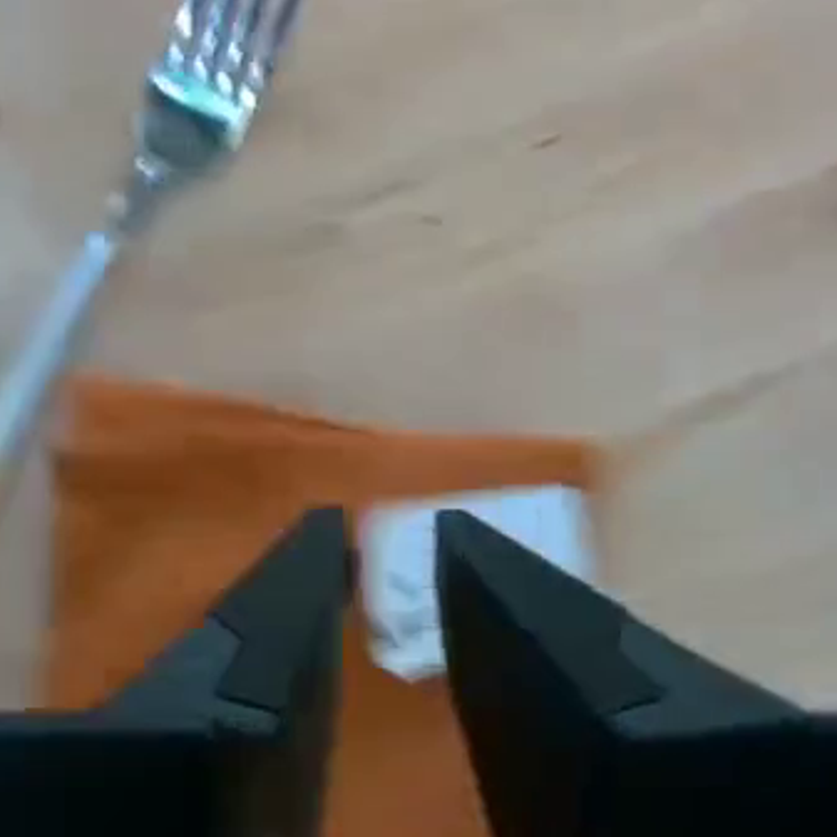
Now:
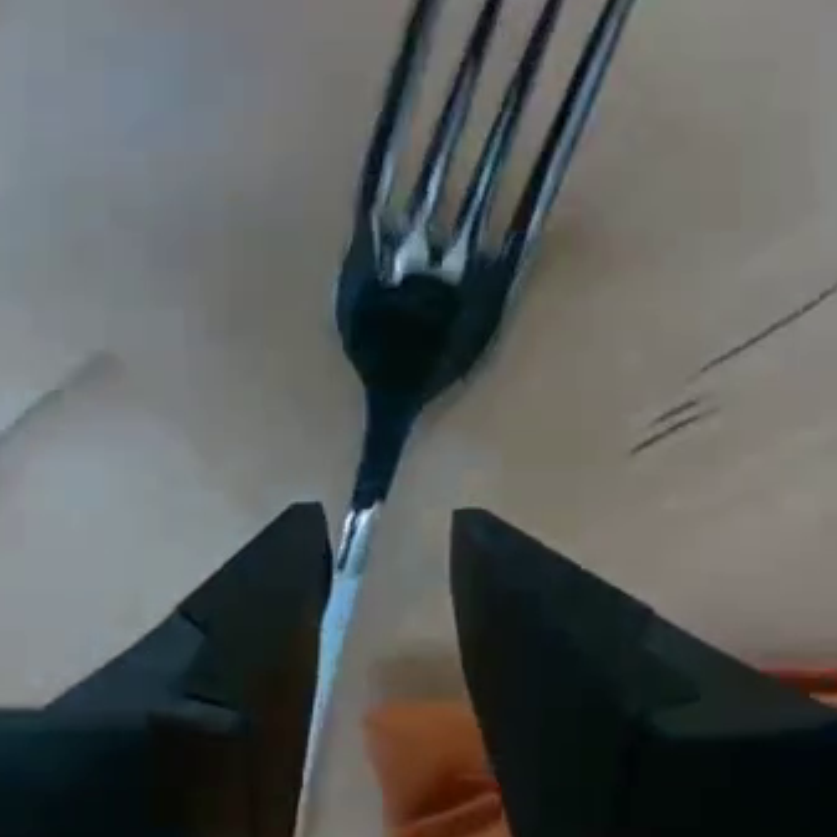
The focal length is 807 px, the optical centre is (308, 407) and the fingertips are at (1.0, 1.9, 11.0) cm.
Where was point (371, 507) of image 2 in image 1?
[120, 240]
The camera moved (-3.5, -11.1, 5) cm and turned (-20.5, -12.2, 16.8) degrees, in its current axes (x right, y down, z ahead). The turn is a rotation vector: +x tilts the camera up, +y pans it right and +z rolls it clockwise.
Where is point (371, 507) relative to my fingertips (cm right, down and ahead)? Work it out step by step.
In image 1: (120, 240)
Lens distortion: small
With the camera's turn undone = (120, 240) rotated by (20.5, 12.2, -16.8) degrees = (192, -38)
Shift in y = -38 − 507 = -545 px
Pixels from centre = -38 − 407 = -445 px
Depth = (focal length × move down − pixels from centre × move ahead) / shift = (807 × (-11.1) − (-445) × 5) / (-545) = (-8957.7 − (-2225)) / (-545) = -6732.7 / (-545) = 12.4 cm
Right of the camera = (x − centre x) × depth / focal length = (371 − 308) × 12.4 / 807 = 1.0 cm
Down from the camera = (y − centre y) × depth / focal length = (507 − 407) × 12.4 / 807 = 1.5 cm
Offset = (right, down, depth) − fingertips = (1.0, 1.5, 12.4) − (1.0, 1.9, 11.0) = (0.0, -0.4, 1.4) cm
Between the fingers? maybe
